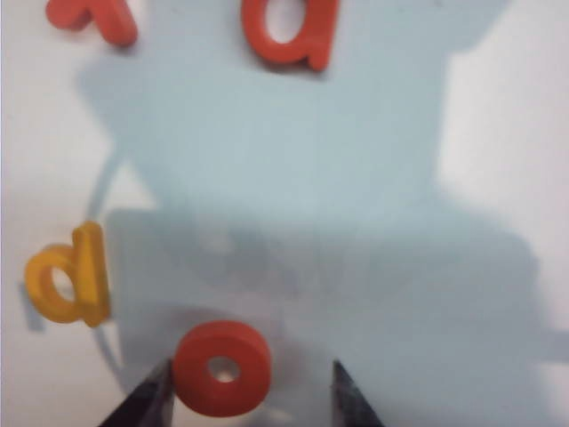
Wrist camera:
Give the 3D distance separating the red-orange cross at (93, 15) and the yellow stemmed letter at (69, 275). around 0.070 m
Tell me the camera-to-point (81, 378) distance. around 0.135 m
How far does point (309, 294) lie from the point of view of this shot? around 0.114 m
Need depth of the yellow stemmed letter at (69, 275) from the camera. around 0.117 m
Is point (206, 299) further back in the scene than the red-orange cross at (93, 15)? yes
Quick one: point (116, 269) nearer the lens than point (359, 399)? no
